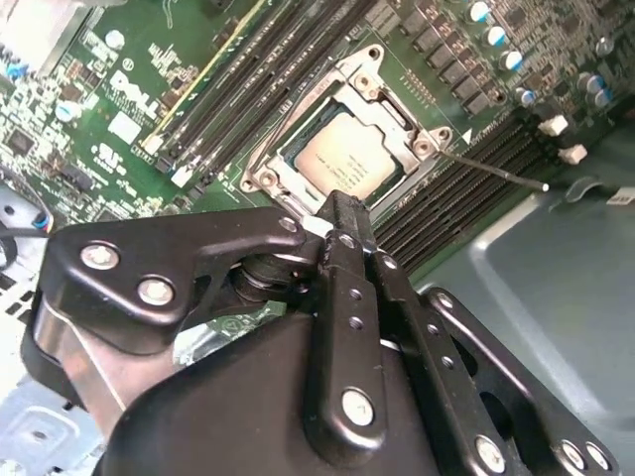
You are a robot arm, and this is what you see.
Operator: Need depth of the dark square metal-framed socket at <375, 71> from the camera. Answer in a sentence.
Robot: The dark square metal-framed socket at <375, 71> appears at a camera distance of 19.5 cm.
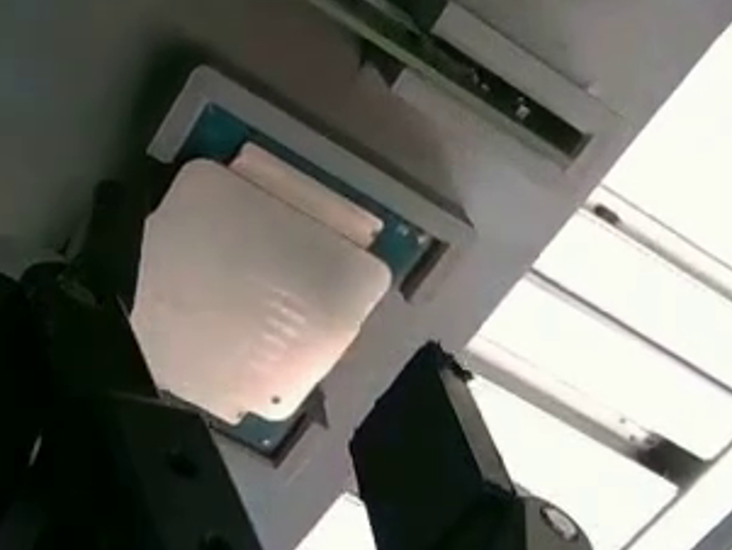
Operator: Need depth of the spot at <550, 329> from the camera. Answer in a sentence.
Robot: The spot at <550, 329> appears at a camera distance of 20.7 cm.
